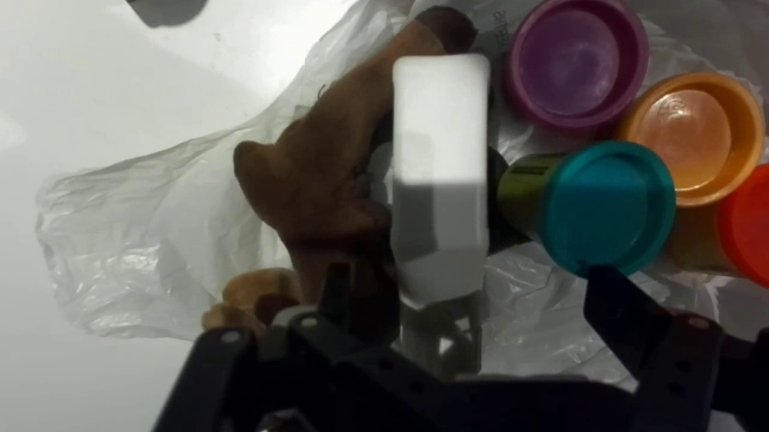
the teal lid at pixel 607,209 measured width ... 4.5 cm.
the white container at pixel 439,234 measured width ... 3.1 cm.
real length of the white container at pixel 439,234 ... 8.3 cm.
